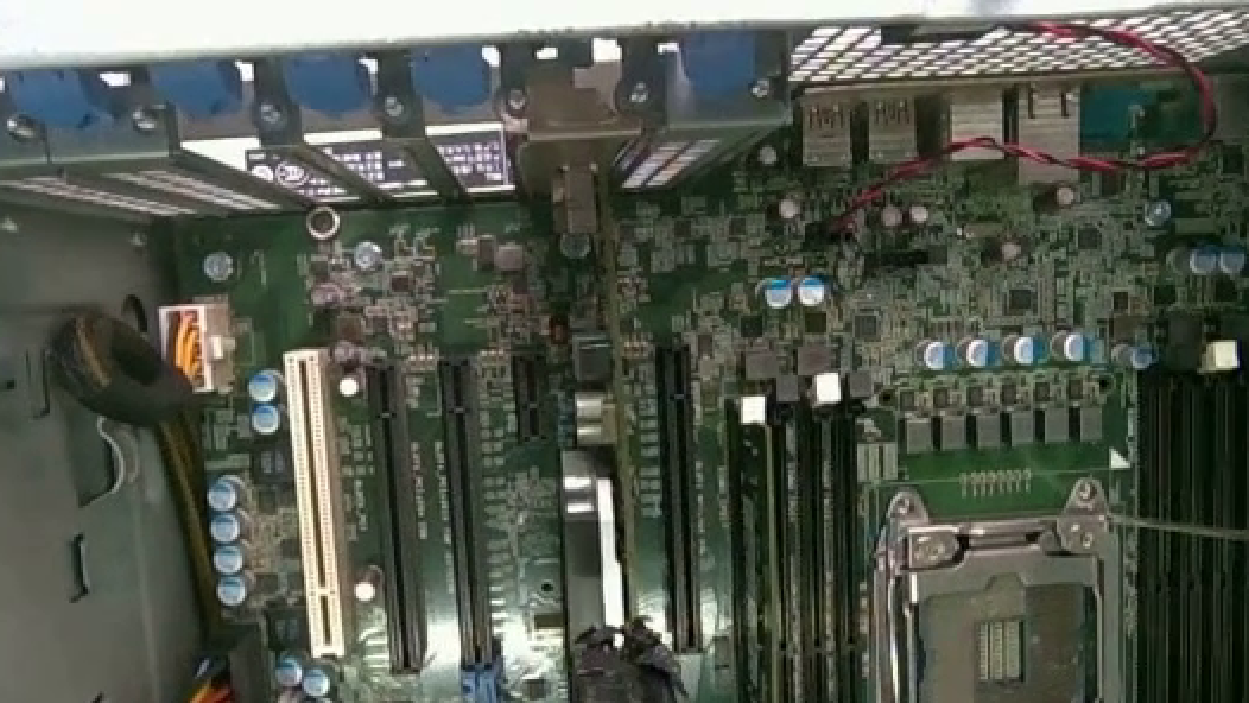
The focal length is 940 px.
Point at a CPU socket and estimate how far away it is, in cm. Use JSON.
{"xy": [996, 611], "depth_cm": 27.9}
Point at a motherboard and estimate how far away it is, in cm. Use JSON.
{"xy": [827, 440], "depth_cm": 27.0}
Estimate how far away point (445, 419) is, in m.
0.266
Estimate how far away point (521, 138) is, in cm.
16.2
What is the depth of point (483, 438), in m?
0.270
